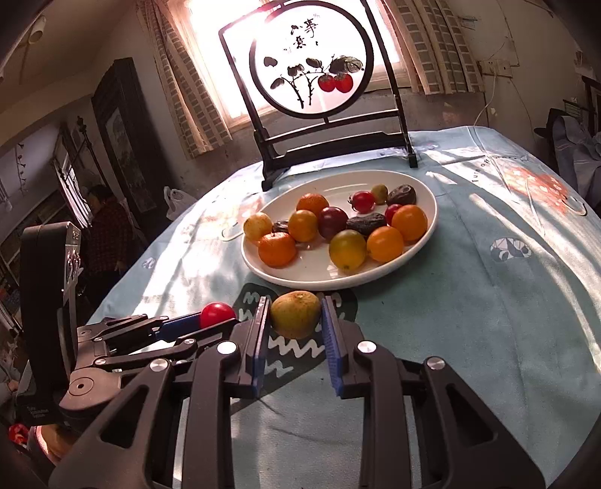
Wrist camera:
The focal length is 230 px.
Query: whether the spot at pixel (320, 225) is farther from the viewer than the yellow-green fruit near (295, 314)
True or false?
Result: True.
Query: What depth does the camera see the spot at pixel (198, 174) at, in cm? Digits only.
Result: 147.8
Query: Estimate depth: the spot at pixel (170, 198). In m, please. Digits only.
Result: 1.198
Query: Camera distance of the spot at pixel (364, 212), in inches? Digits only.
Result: 12.2
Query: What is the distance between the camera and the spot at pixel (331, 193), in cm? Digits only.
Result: 38.2
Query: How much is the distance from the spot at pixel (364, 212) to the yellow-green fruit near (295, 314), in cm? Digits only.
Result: 23.3
